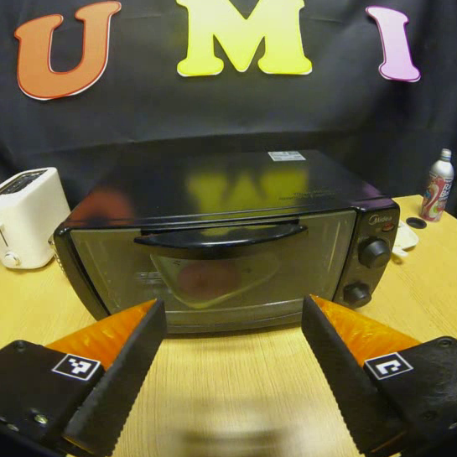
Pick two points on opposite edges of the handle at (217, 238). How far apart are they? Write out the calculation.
Physical size ≈ 12.0 cm
Endpoints: (138, 243), (299, 233)
Apparent size = √((299 − 138)² + (243 − 233)²) = 161 px
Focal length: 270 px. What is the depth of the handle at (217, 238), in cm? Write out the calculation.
Depth = focal length × physical size / apparent size = 270 × 12.0 / 161 = 20.1 cm
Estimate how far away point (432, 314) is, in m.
0.254
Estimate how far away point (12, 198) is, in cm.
30.6
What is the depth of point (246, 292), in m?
0.235
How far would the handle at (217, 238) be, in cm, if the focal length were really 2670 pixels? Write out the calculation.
Depth = focal length × physical size / apparent size = 2670 × 12.0 / 161 = 199.0 cm
